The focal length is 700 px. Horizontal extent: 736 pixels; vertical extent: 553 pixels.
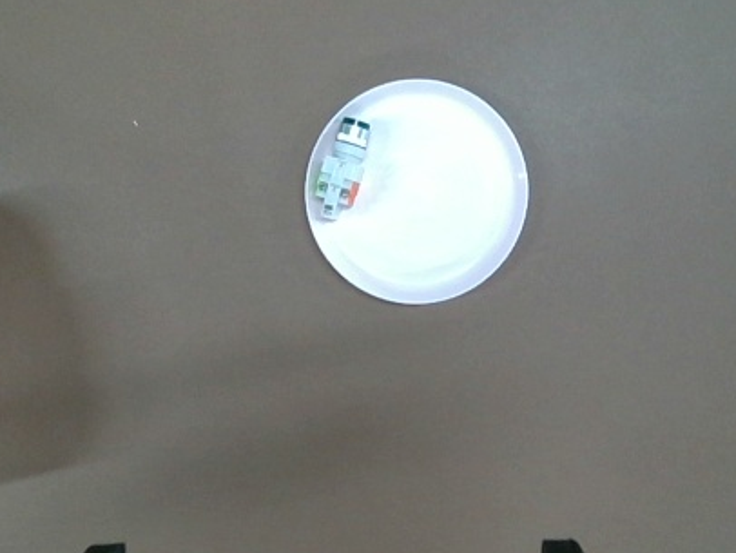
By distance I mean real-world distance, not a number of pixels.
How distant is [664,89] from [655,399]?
261 mm

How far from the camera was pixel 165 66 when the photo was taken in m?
0.609

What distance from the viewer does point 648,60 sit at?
573 mm

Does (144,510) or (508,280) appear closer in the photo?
(508,280)

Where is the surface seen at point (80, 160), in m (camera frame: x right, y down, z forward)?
(-0.253, -0.102, 0.624)

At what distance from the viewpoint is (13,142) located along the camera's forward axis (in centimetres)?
62.7

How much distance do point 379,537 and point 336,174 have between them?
32.8 centimetres

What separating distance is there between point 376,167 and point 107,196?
239 mm

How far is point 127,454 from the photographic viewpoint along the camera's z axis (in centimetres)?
64.7

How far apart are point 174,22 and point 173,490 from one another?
417mm

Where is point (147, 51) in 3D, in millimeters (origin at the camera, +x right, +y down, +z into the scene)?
(-188, -192, 609)

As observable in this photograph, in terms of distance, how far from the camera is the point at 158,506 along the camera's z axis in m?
0.649

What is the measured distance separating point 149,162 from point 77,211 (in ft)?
0.263

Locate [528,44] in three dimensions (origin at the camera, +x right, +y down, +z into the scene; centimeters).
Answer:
(13.2, -19.1, 58.0)

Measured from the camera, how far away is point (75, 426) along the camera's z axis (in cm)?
64.9

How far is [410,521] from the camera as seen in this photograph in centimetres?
62.9

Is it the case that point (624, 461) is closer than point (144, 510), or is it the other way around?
point (624, 461)

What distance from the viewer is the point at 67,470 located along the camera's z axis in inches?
25.73

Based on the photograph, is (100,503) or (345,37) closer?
(345,37)

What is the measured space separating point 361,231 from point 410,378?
0.445 ft

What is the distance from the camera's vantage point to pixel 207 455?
64.0cm
